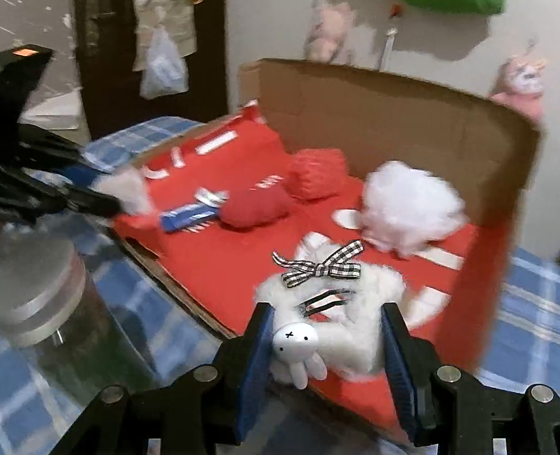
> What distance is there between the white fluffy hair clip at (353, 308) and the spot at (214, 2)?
174.7cm
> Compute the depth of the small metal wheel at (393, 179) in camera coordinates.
This photo doesn't show any small metal wheel.
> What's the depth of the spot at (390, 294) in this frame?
11.5cm
